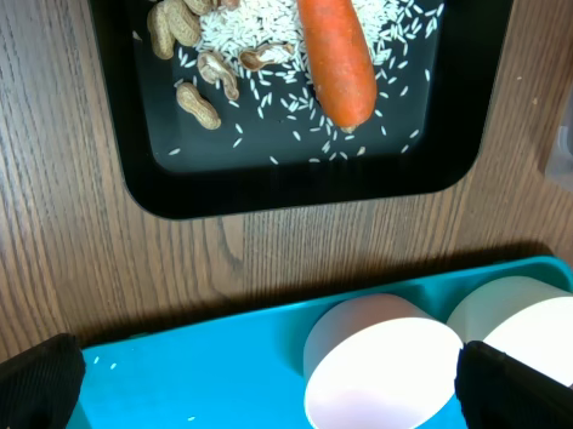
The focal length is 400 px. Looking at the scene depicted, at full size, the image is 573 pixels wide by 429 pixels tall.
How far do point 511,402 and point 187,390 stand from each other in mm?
273

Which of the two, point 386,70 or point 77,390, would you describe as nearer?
point 77,390

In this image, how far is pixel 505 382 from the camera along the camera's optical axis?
78 mm

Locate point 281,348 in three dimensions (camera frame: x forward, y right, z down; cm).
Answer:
(30.2, -0.5, 10.3)

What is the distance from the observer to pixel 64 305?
24.7cm

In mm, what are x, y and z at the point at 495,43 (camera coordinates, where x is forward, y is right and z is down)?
(196, 102, -84)

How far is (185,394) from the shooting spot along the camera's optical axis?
0.30 meters

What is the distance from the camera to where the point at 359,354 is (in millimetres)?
261

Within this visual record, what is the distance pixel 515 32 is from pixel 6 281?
340 mm

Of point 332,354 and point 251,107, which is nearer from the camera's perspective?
point 251,107

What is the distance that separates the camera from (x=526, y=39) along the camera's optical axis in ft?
0.79

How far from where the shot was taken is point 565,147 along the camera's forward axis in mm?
273

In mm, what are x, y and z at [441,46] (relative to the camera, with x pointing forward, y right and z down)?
(224, 87, -94)

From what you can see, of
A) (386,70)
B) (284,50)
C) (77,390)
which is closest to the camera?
(77,390)

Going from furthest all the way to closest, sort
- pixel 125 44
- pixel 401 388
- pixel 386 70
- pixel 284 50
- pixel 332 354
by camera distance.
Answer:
1. pixel 401 388
2. pixel 332 354
3. pixel 386 70
4. pixel 284 50
5. pixel 125 44

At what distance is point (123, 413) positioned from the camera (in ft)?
0.97

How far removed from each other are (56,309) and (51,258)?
3.9cm

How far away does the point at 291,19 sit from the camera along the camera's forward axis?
0.653 ft

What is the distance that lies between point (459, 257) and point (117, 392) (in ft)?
0.91

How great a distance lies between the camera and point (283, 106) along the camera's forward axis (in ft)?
0.72

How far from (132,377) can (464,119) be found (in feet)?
0.91

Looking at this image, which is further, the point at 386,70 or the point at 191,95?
the point at 386,70

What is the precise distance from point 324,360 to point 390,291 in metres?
0.07
